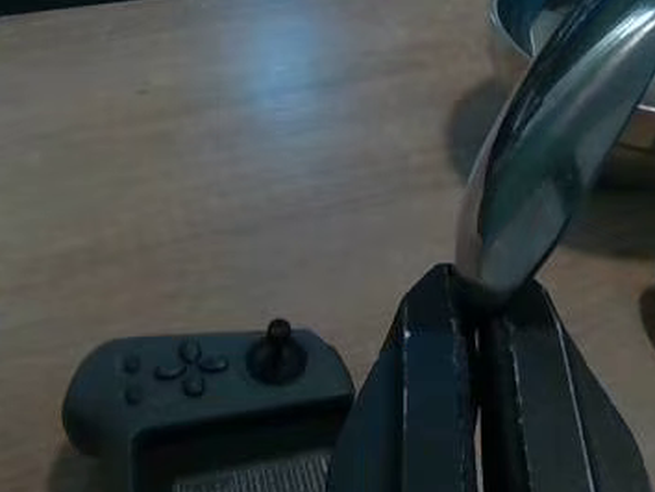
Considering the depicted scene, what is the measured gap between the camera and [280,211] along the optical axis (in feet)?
1.176

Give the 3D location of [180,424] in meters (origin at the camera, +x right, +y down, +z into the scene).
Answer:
(-0.044, 0.054, 0.238)

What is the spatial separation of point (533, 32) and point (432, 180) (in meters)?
0.105

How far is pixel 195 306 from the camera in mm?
319

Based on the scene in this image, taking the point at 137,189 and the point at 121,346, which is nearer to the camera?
the point at 121,346

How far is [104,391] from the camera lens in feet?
0.819

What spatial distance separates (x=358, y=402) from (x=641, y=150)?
290mm

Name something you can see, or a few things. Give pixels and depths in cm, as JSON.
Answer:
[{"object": "steel spoon", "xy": [598, 60], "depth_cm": 7.7}]

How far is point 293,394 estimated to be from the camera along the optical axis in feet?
0.807

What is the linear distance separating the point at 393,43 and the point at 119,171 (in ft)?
0.615

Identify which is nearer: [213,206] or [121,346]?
[121,346]

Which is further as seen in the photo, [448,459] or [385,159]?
[385,159]

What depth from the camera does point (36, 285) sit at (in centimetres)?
33.0

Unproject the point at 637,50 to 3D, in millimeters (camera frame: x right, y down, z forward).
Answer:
(33, -21, 76)

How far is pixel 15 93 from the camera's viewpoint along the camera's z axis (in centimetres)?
42.6

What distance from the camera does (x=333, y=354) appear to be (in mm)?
262

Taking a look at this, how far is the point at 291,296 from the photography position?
0.321 metres

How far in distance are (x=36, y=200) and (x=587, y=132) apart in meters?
0.333
